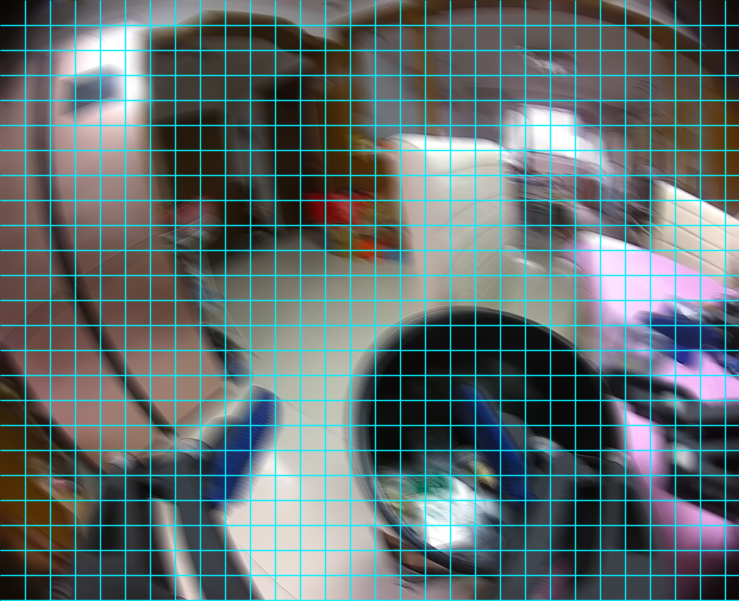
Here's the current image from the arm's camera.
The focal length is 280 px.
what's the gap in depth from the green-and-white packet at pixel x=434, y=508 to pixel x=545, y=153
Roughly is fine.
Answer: 382 cm.
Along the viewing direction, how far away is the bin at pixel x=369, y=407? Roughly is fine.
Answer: 19 cm.
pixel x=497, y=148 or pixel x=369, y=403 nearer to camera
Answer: Pixel x=369, y=403.
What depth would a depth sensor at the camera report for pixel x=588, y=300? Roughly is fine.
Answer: 36 cm.
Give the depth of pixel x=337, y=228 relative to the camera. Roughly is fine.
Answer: 247 cm.
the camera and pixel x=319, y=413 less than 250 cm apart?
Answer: Yes.
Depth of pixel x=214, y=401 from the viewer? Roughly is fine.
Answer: 120 cm.
